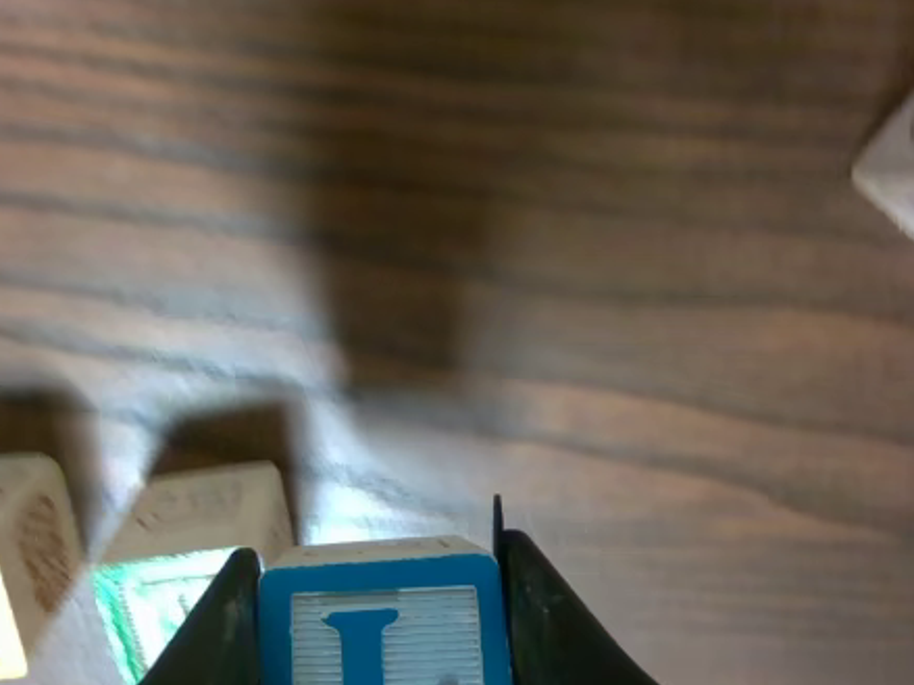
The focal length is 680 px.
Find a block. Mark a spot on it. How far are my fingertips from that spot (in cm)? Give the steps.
Where the fingertips would meet: at (360, 598), depth ~ 9.5 cm
Block: at (379, 613), depth ~ 8.3 cm
Forward = object depth - fingertip depth = 8.3 - 9.5 = -1.2 cm
Right of the fingertips ~ 0.2 cm
Down from the fingertips ~ -0.3 cm
Total distance = sqrt(forward**2 + right**2 + down**2) = sqrt((-1.2)**2 + 0.2**2 + (-0.3)**2) = 1.3 cm
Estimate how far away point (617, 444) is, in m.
0.142
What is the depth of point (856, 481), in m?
0.146
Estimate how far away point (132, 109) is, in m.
0.120
